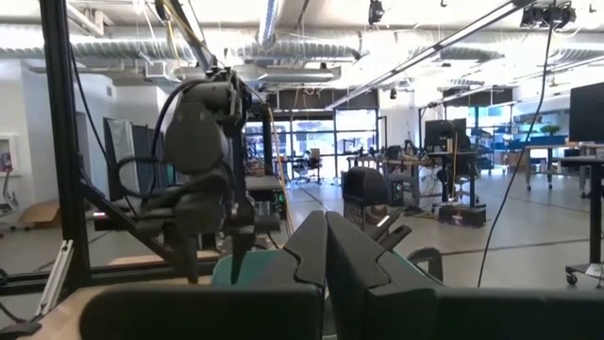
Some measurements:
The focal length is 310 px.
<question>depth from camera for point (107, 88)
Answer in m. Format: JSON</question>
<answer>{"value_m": 5.023}</answer>
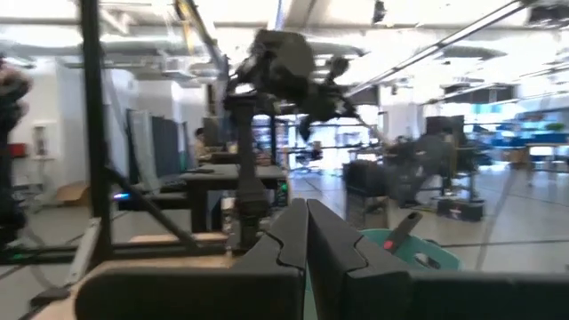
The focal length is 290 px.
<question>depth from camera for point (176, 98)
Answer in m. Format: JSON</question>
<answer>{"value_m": 5.170}</answer>
